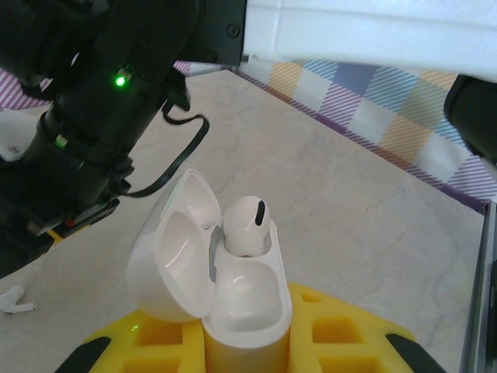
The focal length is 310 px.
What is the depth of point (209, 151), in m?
0.542
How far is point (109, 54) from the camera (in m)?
0.153
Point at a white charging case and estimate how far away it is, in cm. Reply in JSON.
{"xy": [245, 304], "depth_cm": 7.2}
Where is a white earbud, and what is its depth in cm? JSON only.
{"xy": [14, 299], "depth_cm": 27.8}
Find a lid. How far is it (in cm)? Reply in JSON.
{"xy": [175, 264], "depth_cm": 7.0}
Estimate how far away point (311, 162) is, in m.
0.598
